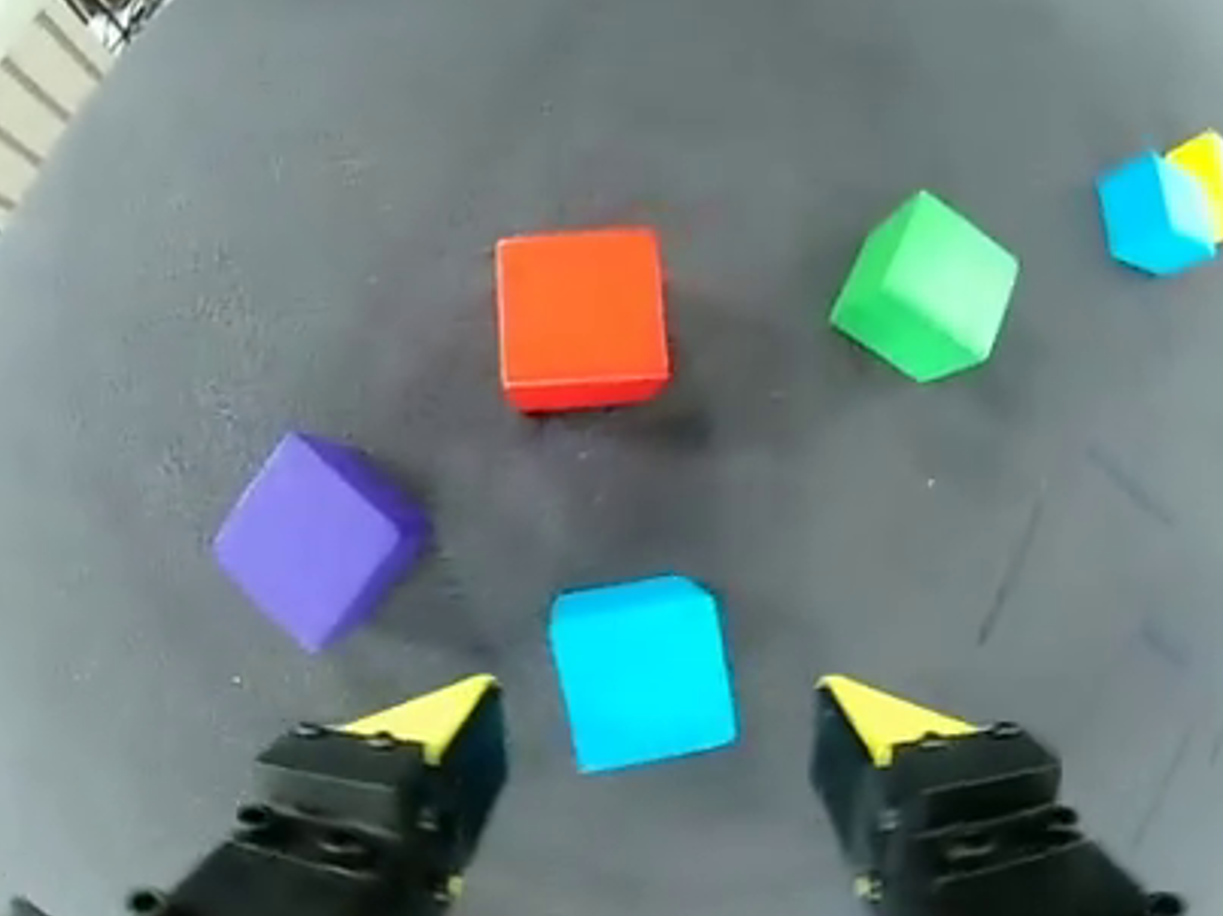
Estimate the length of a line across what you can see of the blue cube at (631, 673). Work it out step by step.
Physical size ≈ 3.0 cm
Endpoints: (561, 686), (725, 656)
Size in the image = √((725 - 561)² + (686 - 656)²) = 167 px
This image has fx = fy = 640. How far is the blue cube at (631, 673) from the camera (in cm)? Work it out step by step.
Distance = focal length · physical size / size in the image = 640 · 3.0 / 167 = 11.5 cm
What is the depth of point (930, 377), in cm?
14.9
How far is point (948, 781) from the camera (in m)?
0.07
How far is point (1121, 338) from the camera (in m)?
0.17
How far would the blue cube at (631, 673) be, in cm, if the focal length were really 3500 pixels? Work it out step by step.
Distance = focal length · physical size / size in the image = 3500 · 3.0 / 167 = 62.9 cm
